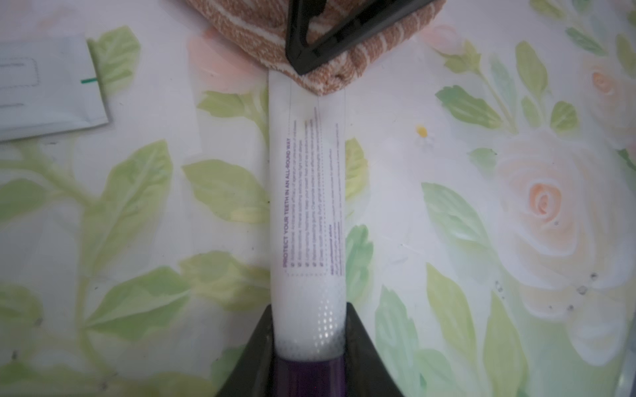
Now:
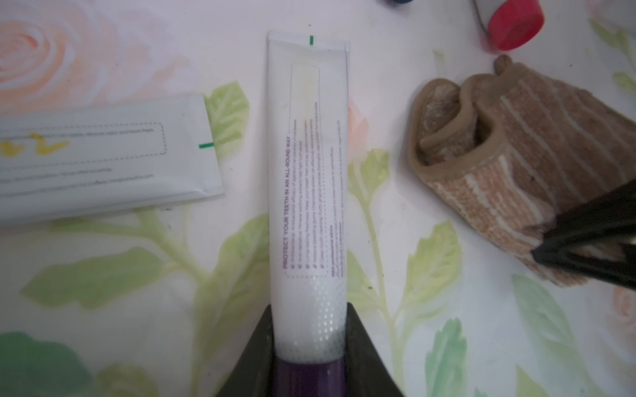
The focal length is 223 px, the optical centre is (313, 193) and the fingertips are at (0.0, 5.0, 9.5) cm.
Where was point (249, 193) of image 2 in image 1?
[141, 125]
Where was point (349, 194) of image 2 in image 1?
[247, 119]
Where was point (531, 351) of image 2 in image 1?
[442, 248]
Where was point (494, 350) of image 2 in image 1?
[403, 250]
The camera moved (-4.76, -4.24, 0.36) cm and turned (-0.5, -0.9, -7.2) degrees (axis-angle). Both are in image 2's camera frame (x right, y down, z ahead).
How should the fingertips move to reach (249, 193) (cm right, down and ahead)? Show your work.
Same point in image 1: (141, 125)
Lens distortion: small
Corrected for the turn = (141, 125) rotated by (0.5, 0.9, 7.2) degrees = (156, 103)
Disparity in x = 156 − 249 = -93 px
Pixels from centre = 156 − 313 = -157 px
Depth = (focal length × move right − pixels from centre × move ahead) / disparity = (223 × (-4.76) − (-157) × 0.36) / (-93) = (-1061.48 − (-56.52)) / (-93) = -1004.96 / (-93) = 10.8 cm
Right of the camera = (x − centre x) × depth / focal length = (249 − 313) × 10.8 / 223 = -3.1 cm
Down from the camera = (y − centre y) × depth / focal length = (193 − 193) × 10.8 / 223 = 0.0 cm
Offset = (right, down, depth) − fingertips = (-3.1, 0.0, 10.8) − (0.0, 5.0, 9.5) = (-3.1, -5.0, 1.3) cm
Would closing now pinch that exact spot? no
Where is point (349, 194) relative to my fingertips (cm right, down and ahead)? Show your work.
Same point in image 1: (247, 119)
Lens distortion: small
Corrected for the turn = (247, 119) rotated by (0.5, 0.9, 7.2) degrees = (260, 110)
Disparity in x = 260 − 349 = -89 px
Pixels from centre = 260 − 313 = -53 px
Depth = (focal length × move right − pixels from centre × move ahead) / disparity = (223 × (-4.76) − (-53) × 0.36) / (-89) = (-1061.48 − (-19.08)) / (-89) = -1042.4 / (-89) = 11.7 cm
Right of the camera = (x − centre x) × depth / focal length = (349 − 313) × 11.7 / 223 = 1.9 cm
Down from the camera = (y − centre y) × depth / focal length = (194 − 193) × 11.7 / 223 = 0.1 cm
Offset = (right, down, depth) − fingertips = (1.9, 0.1, 11.7) − (0.0, 5.0, 9.5) = (1.9, -4.9, 2.2) cm
Would closing now pinch that exact spot? no
